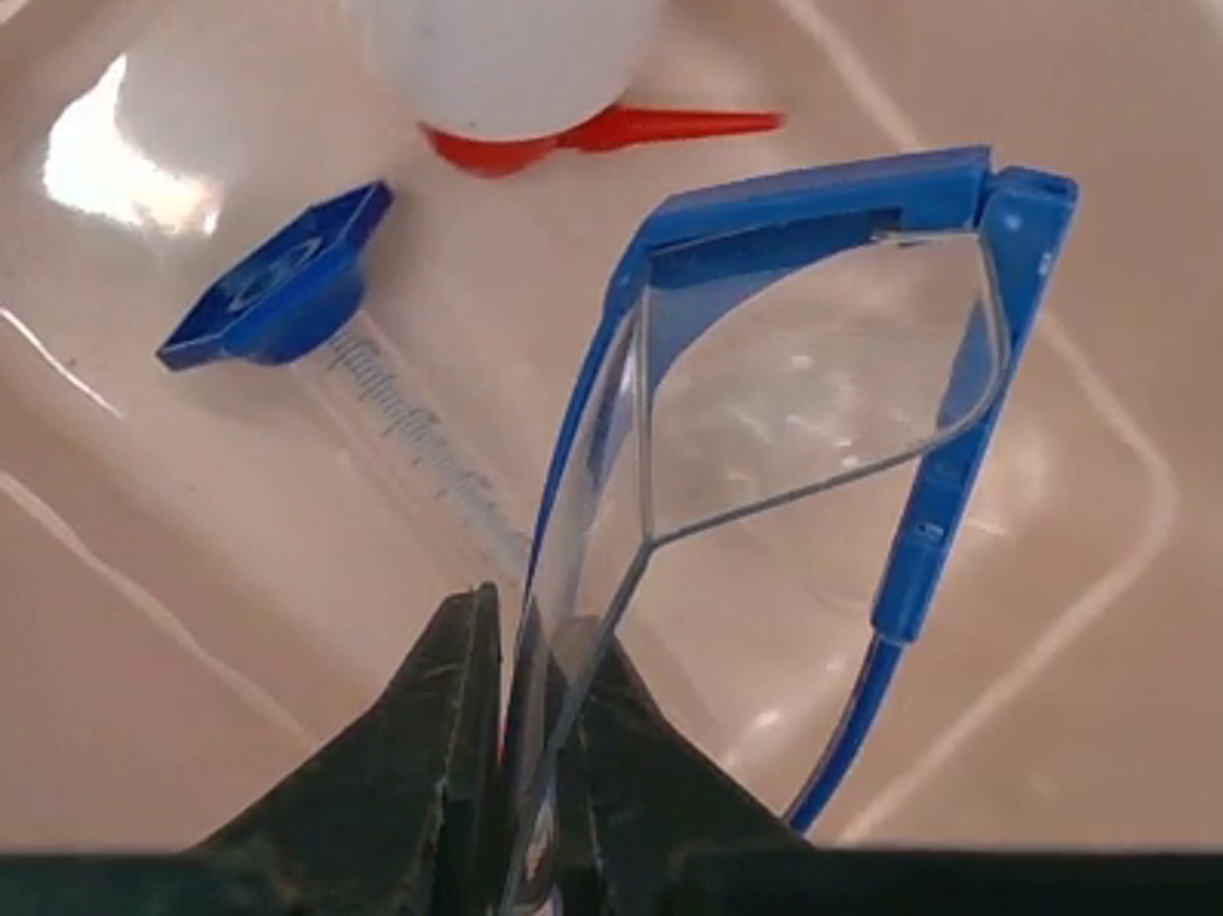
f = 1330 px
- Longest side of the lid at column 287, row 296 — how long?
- Roughly 46 mm.
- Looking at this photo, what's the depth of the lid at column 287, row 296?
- Roughly 261 mm.
